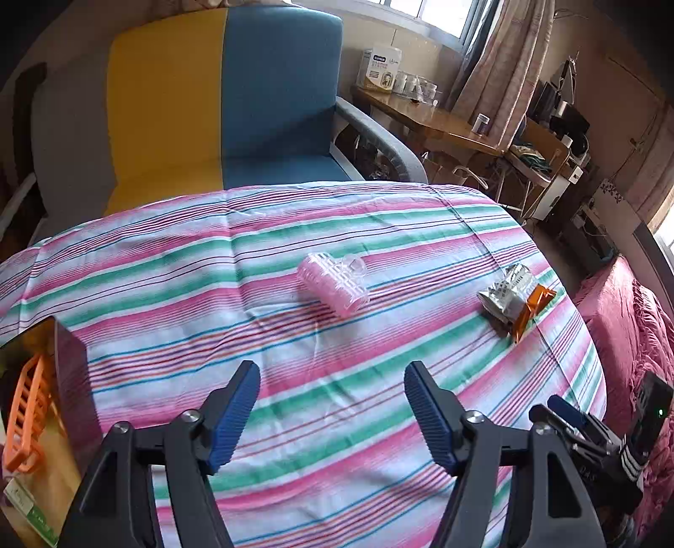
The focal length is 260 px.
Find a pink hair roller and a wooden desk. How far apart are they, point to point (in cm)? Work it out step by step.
Pink hair roller: at (333, 283), depth ≈ 22.7 cm
Wooden desk: at (430, 118), depth ≈ 72.3 cm
Difference across the image ≈ 71.3 cm
Depth difference = 72.3 - 22.7 = 49.6 cm
Distance = √(difference across the image² + depth difference²) = √(71.3² + 49.6²) = 86.9 cm
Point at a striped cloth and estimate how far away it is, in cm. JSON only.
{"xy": [295, 337], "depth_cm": 22.1}
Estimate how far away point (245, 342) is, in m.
0.210
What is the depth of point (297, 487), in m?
0.149
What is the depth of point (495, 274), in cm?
32.6
